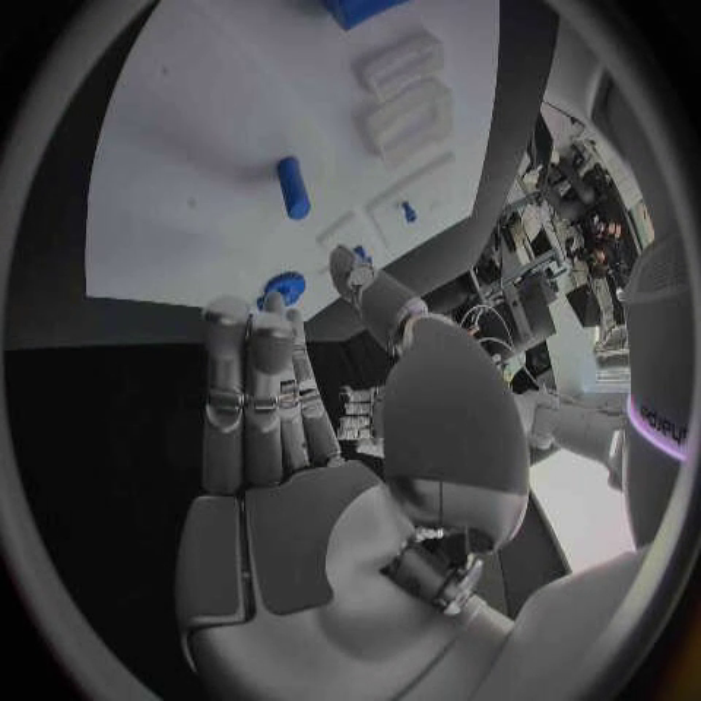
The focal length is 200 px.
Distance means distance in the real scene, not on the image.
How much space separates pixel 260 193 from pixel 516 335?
1.453 meters

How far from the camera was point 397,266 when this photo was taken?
396 mm

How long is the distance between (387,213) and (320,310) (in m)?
0.252

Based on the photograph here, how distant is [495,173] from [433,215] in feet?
0.396

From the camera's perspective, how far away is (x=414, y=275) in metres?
0.482

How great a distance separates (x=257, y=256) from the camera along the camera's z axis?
204mm

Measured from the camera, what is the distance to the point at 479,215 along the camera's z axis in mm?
304

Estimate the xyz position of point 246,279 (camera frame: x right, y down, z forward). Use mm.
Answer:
(-130, -72, 229)

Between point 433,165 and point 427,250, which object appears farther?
point 427,250

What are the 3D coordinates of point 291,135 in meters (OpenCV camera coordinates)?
(-0.040, -0.124, 0.107)

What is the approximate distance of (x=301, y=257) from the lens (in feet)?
0.801

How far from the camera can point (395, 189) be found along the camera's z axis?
7.49 inches

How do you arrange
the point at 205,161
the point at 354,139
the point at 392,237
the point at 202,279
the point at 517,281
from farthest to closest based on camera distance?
1. the point at 517,281
2. the point at 392,237
3. the point at 202,279
4. the point at 354,139
5. the point at 205,161

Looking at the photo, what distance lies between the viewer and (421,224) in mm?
272

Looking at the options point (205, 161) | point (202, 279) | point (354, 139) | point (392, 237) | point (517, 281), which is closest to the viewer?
point (205, 161)

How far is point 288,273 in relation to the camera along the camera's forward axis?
260mm

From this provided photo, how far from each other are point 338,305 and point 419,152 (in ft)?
1.109

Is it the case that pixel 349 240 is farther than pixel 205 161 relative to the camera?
Yes

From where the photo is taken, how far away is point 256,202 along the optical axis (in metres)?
0.144

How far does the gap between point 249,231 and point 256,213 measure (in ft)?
0.066

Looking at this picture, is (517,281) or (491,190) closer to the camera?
(491,190)

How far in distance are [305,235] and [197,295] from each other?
151mm

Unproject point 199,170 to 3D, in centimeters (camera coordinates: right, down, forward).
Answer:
(-10.3, -10.0, 9.2)
